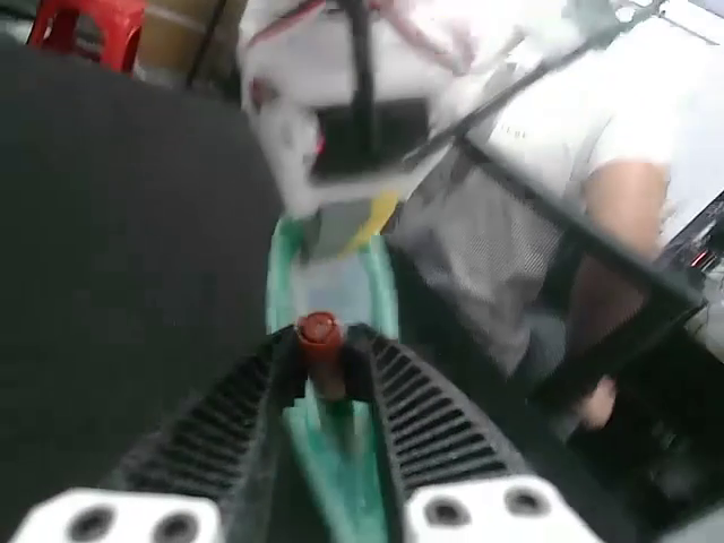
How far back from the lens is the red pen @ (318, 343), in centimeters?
Maybe 12.8 centimeters.
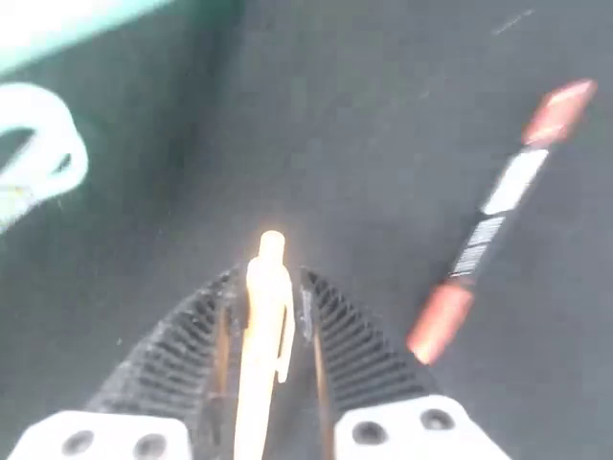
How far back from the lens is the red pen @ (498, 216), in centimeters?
Maybe 21.7 centimeters.
